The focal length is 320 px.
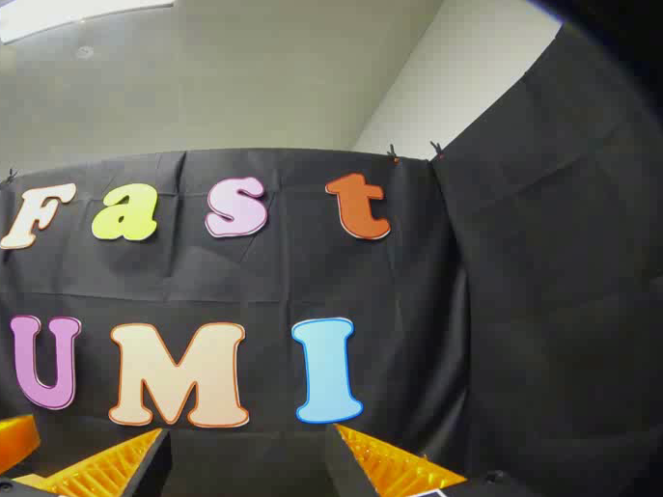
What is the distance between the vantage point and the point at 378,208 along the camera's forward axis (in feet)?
3.42

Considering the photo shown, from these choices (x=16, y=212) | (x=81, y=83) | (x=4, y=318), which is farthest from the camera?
(x=81, y=83)

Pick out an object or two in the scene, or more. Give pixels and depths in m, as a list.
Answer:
- cloth wall (209,479): 0.493 m

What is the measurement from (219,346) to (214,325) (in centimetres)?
6.4

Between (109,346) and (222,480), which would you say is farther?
(109,346)

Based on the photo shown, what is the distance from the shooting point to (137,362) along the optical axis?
0.59 meters

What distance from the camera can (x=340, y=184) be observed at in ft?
3.47

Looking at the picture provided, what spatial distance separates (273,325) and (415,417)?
505 millimetres

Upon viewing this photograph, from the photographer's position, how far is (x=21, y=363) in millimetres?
457

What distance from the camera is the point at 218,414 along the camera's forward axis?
58.8cm

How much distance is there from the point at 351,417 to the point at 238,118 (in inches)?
90.24

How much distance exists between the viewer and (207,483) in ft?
1.59

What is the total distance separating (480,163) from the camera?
3.162ft

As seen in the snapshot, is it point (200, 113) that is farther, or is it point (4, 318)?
point (200, 113)

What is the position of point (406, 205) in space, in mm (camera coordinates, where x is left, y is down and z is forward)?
(-272, -177, 1068)

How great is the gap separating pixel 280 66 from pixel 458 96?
1.15 metres

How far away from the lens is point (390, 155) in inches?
47.72

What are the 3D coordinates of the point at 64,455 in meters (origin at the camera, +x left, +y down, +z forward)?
(0.658, 0.602, 0.386)
